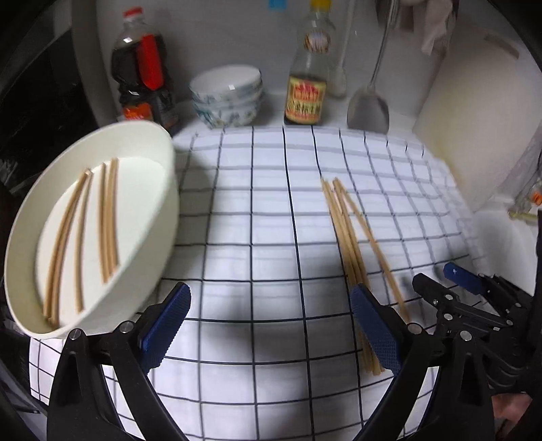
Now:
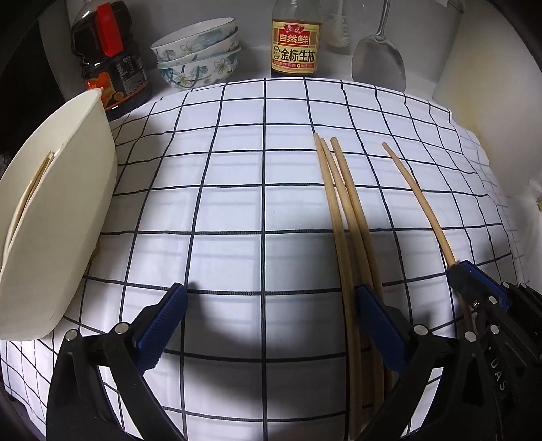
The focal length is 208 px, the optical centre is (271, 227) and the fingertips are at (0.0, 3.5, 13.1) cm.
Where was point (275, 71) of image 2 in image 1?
[289, 119]
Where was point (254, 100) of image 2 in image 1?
[277, 147]
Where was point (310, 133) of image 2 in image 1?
[317, 175]
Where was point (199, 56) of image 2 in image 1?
[233, 104]
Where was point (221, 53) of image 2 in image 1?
[250, 103]
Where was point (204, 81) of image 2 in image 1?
[234, 124]
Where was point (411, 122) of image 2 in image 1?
[391, 161]
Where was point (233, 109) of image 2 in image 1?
[261, 154]
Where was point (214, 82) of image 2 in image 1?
[242, 125]
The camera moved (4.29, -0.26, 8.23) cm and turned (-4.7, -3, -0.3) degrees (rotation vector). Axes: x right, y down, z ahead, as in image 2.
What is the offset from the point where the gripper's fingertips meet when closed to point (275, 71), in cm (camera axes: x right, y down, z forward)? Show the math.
Same point in image 1: (289, 119)
Lens distortion: too large to triangulate
Estimated depth: about 22.6 cm
Right of the camera: about 0.6 cm
Down from the camera: about -21.3 cm
From the fingertips = (right, down, depth) - fingertips = (0.6, -21.3, 22.6) - (0.0, 3.5, 13.1) = (0.6, -24.8, 9.5) cm
Would closing now pinch that exact spot? no
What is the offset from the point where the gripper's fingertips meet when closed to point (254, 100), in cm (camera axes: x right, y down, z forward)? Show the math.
Same point in image 1: (277, 147)
Lens distortion: too large to triangulate
Estimated depth: about 19.4 cm
Right of the camera: about -1.8 cm
Down from the camera: about -13.6 cm
From the fingertips = (right, down, depth) - fingertips = (-1.8, -13.6, 19.4) - (0.0, 3.5, 13.1) = (-1.8, -17.1, 6.3) cm
Would closing now pinch that exact spot? no
